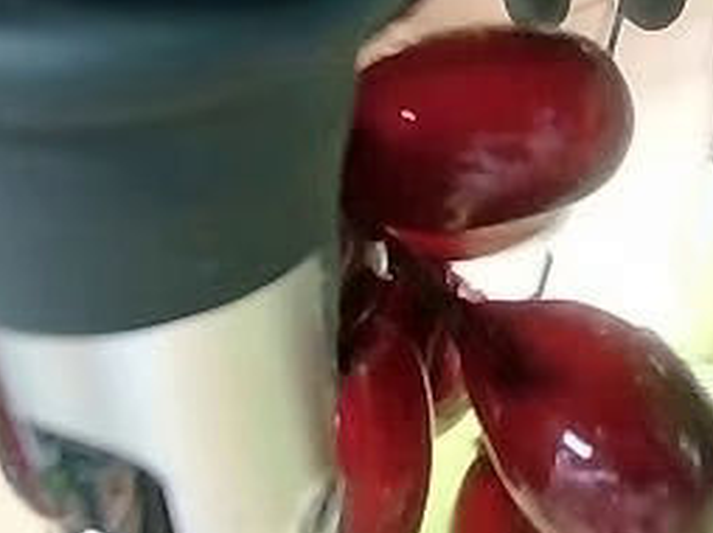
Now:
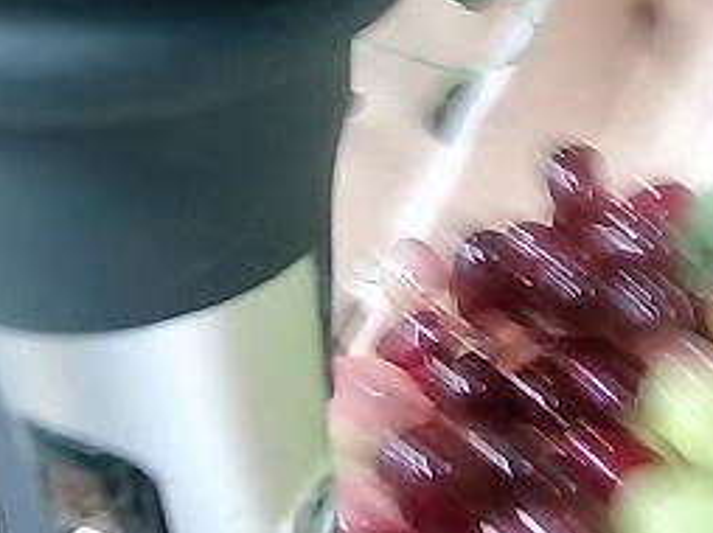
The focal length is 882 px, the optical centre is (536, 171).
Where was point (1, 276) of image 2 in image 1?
on the gripper
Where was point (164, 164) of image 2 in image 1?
on the gripper
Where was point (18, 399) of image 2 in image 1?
on the gripper
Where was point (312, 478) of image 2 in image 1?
on the gripper
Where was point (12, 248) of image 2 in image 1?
on the gripper
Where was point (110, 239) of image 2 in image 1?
on the gripper
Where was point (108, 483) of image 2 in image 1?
on the gripper
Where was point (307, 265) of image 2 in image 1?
on the gripper
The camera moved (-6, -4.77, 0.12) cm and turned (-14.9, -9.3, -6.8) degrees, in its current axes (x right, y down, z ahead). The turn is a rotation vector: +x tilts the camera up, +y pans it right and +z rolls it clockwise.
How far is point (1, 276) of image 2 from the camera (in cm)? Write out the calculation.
Match in image 1: it moves with the camera, so can't triangulate
Depth by eye: about 6.2 cm
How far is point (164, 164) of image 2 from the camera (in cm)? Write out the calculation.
Match in image 1: it moves with the camera, so can't triangulate
Depth by eye: about 6.1 cm
